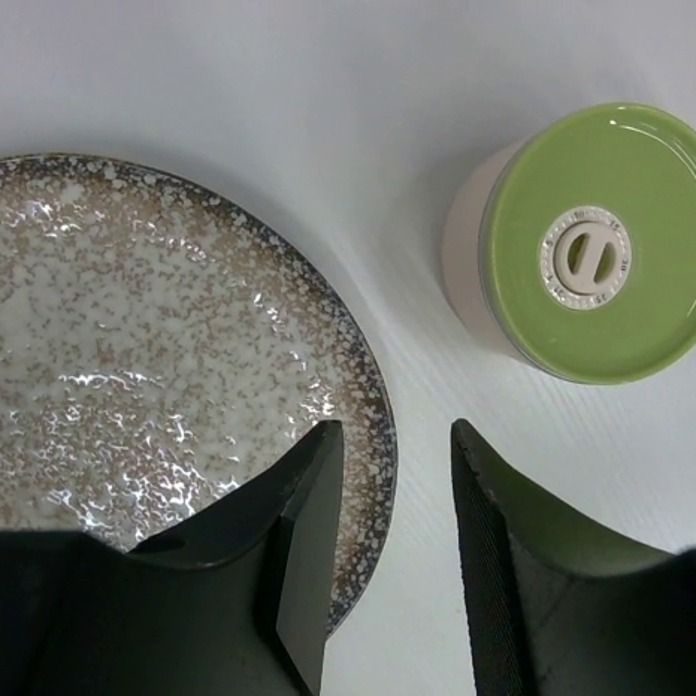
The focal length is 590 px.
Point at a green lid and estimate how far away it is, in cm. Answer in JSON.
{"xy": [608, 232], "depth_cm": 24.1}
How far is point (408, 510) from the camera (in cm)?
31.4
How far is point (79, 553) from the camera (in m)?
0.036
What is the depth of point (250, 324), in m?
0.273
